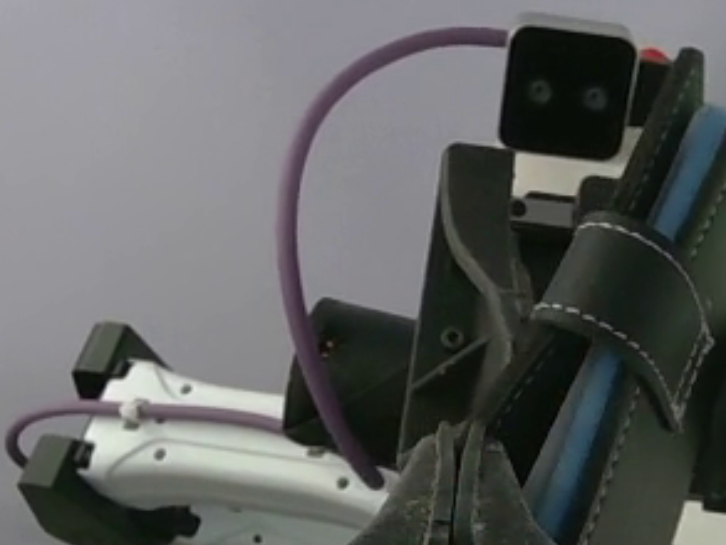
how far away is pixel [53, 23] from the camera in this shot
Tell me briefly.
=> 802 millimetres, roughly.
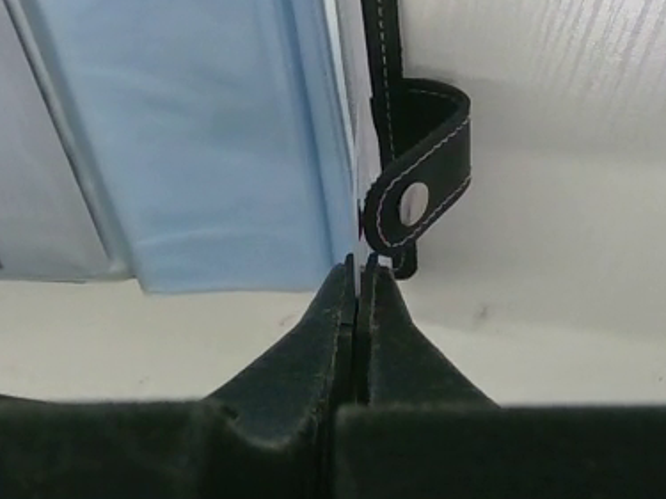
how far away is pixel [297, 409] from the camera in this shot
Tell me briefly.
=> 78 millimetres, roughly.
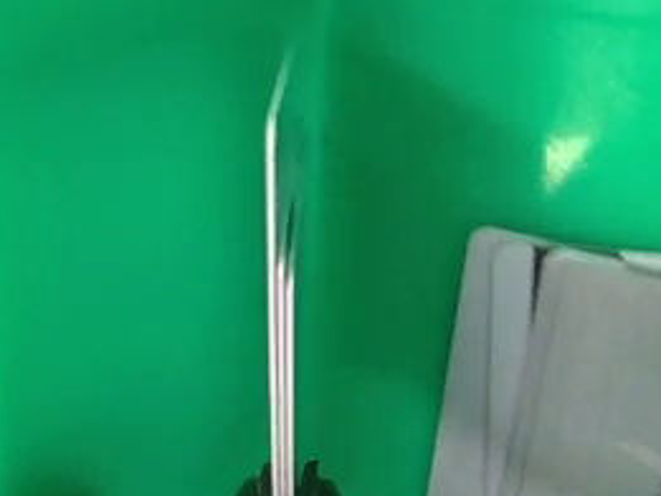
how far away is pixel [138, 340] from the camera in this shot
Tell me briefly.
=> 122 millimetres, roughly.
